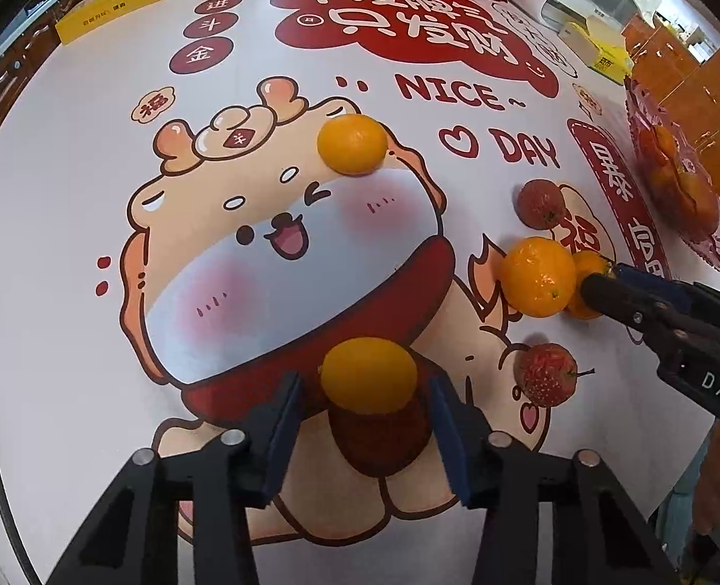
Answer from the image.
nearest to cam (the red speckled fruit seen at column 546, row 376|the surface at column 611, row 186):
the red speckled fruit seen at column 546, row 376
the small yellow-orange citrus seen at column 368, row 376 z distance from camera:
106 millimetres
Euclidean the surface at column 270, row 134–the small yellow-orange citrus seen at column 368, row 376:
140 millimetres
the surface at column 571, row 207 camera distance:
185 millimetres
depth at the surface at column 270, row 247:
139 millimetres
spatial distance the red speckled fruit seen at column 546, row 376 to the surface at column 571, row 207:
138 millimetres
